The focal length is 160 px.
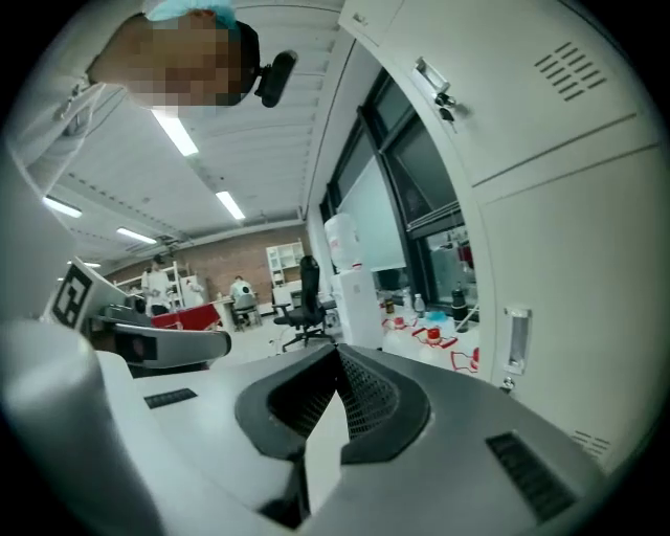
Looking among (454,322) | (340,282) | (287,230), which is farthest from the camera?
(287,230)

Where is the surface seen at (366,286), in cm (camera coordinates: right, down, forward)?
(24.1, 15.1, 122.4)

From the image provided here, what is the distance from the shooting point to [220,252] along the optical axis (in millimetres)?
3966

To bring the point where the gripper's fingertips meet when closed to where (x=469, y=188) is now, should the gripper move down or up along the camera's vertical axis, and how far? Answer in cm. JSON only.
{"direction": "up", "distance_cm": 17.0}

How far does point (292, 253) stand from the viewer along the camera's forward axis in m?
4.415

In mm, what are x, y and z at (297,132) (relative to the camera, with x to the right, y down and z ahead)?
(-541, -1910, 1824)

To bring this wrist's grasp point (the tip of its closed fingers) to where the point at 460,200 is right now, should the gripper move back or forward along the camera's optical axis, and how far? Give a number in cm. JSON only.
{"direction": "forward", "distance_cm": 9.6}

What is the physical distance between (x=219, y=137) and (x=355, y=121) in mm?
1769

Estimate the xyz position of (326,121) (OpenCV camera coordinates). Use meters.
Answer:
(-0.121, -1.766, 1.533)

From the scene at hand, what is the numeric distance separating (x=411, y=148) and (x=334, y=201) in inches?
79.33

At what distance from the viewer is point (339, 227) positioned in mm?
1273

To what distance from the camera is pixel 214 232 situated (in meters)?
3.803

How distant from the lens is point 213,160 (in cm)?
177.7

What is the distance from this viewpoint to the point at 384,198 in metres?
1.545

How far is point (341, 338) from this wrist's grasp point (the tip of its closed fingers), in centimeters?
203.0

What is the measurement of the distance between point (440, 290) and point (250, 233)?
4649mm

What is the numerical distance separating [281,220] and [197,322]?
346.4 cm

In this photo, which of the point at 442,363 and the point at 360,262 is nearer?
the point at 442,363

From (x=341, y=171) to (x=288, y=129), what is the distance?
42.50 inches

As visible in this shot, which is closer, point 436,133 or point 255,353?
point 436,133

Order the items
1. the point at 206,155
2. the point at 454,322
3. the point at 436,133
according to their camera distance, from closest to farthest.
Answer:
the point at 436,133 → the point at 454,322 → the point at 206,155

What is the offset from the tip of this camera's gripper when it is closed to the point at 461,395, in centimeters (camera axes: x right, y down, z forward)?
(6.8, 0.9, -5.4)

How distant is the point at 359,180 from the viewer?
6.305 ft

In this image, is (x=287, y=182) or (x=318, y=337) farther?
(x=287, y=182)

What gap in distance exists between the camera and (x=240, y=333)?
2.924 m

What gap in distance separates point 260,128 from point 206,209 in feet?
8.097

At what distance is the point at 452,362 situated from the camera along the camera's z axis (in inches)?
17.50
